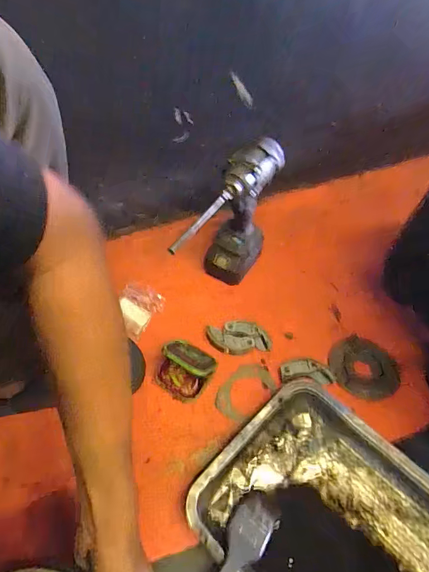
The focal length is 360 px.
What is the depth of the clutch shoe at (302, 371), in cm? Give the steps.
Opposite edges: (278, 370), (331, 372)
Real size parallel to the image plane: about 8.4 cm
Size in pixels = sqrt((331 - 278)^2 + (372 - 370)^2) = 53 px
Depth = focal length * real size / size in pixels = 360 * 8.4 / 53 = 57.1 cm
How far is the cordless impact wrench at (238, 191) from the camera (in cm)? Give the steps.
Opposite edges: (283, 150), (203, 267)
Real size parallel to the image plane: about 24.5 cm
Size in pixels = sqrt((283 - 203)^2 + (267 - 150)^2) = 142 px
Depth = focal length * real size / size in pixels = 360 * 24.5 / 142 = 62.1 cm
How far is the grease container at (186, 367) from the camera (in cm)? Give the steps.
Opposite edges: (161, 348), (208, 380)
Real size parallel to the image plane: about 8.9 cm
Size in pixels = sqrt((208 - 161)^2 + (380 - 348)^2) = 57 px
Depth = focal length * real size / size in pixels = 360 * 8.9 / 57 = 56.2 cm
